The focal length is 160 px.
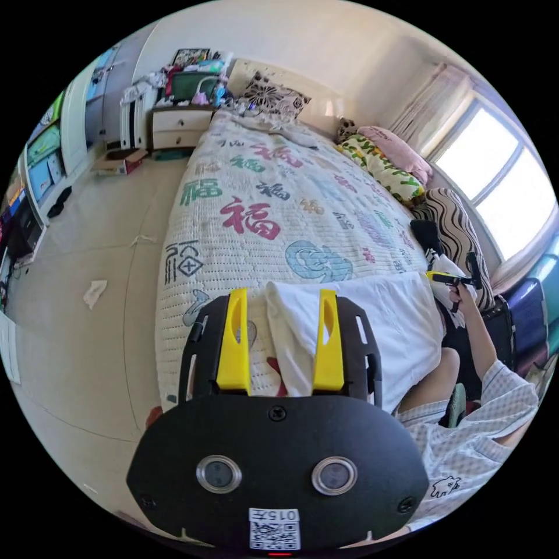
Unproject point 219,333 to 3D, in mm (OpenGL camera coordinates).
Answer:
(-33, -26, -80)

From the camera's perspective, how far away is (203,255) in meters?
0.219

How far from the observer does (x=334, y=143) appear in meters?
1.290

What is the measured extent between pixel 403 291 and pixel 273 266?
37.5 centimetres

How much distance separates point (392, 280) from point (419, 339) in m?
0.171

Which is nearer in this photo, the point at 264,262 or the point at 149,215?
the point at 264,262

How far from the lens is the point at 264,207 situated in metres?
0.325

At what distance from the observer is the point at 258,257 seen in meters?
0.253

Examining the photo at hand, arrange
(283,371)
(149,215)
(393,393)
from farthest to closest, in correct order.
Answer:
(149,215) → (393,393) → (283,371)

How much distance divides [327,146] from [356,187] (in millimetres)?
771

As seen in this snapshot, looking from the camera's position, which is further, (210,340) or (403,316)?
(403,316)

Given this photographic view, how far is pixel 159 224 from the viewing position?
0.699 meters

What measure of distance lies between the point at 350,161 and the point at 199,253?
57.79 inches

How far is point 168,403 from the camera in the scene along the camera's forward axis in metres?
0.125

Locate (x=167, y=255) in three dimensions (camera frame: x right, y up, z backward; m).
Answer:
(-0.178, 0.044, -0.214)

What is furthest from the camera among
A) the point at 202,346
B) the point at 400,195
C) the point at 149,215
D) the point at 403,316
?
the point at 400,195

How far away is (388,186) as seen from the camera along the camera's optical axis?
1055 millimetres

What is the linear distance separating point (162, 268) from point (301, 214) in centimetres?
30.4

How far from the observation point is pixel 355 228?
1.364ft

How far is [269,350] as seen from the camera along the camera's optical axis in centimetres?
18.3

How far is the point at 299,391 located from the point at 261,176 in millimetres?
479

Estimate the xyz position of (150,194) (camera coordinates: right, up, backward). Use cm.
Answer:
(-86.2, 58.0, -75.9)

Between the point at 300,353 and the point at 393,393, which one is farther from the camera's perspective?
the point at 393,393
